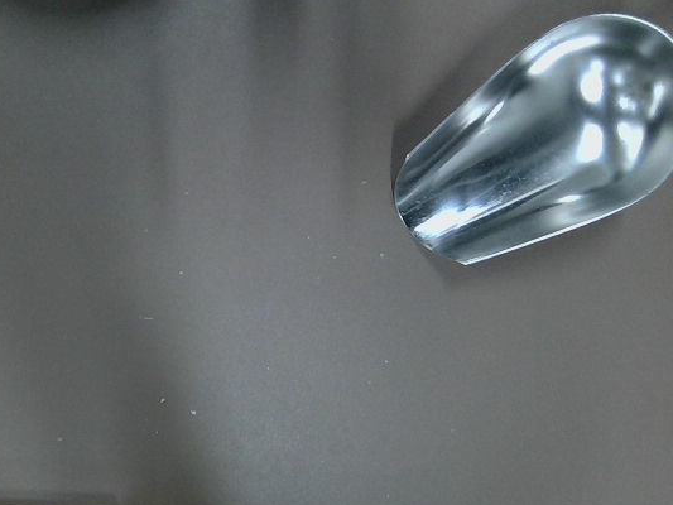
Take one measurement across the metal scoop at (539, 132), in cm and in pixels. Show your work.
Physical size ~ 9.5 cm
Edge pixels: (497, 72), (599, 218)
Apparent size = sqrt((599 - 497)**2 + (218 - 72)**2) = 178 px
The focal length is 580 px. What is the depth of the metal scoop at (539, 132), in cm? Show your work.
Distance = focal length * physical size / apparent size = 580 * 9.5 / 178 = 31.0 cm
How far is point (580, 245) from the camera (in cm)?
34.6
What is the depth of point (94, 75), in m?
0.312
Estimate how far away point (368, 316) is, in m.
0.346
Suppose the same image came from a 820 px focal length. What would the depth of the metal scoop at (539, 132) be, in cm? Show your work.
Distance = focal length * physical size / apparent size = 820 * 9.5 / 178 = 43.8 cm
